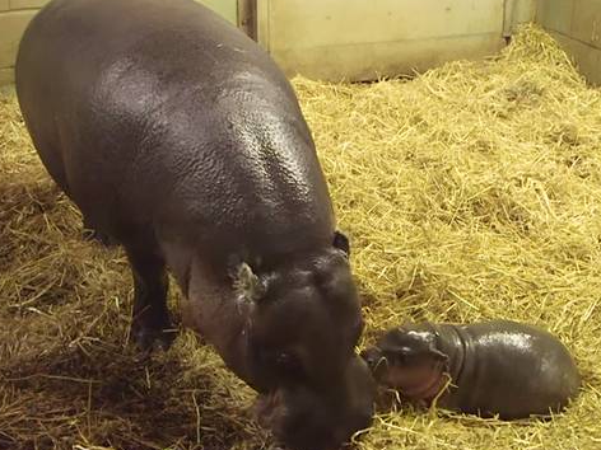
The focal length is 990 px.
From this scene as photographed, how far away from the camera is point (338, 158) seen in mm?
4688

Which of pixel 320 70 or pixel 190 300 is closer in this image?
pixel 190 300

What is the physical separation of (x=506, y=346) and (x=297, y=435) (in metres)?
0.81

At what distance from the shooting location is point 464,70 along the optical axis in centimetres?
614

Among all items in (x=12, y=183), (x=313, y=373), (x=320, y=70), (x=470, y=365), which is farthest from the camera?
(x=320, y=70)

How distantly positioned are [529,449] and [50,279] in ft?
5.96

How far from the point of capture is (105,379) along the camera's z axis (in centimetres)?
293

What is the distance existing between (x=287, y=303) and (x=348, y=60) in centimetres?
409

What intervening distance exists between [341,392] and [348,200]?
2.00m

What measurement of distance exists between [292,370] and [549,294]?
4.96ft

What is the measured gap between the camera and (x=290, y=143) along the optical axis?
250 cm

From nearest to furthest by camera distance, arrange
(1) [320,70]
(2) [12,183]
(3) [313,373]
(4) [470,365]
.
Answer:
(3) [313,373] → (4) [470,365] → (2) [12,183] → (1) [320,70]

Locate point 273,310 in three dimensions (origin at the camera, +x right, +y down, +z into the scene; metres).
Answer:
(-0.06, 0.19, 2.21)

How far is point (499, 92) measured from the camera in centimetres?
566

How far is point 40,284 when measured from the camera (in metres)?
3.54

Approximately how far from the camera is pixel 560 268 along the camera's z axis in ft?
12.2

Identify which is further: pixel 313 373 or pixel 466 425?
pixel 466 425

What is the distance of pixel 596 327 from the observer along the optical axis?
3323mm

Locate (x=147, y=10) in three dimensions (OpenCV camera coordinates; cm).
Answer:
(-48, -67, 305)

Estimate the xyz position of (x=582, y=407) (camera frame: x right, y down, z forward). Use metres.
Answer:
(0.82, 0.53, 2.88)

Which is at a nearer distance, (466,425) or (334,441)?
(334,441)

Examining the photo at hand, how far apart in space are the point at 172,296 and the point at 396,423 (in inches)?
40.4

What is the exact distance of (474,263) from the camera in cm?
370
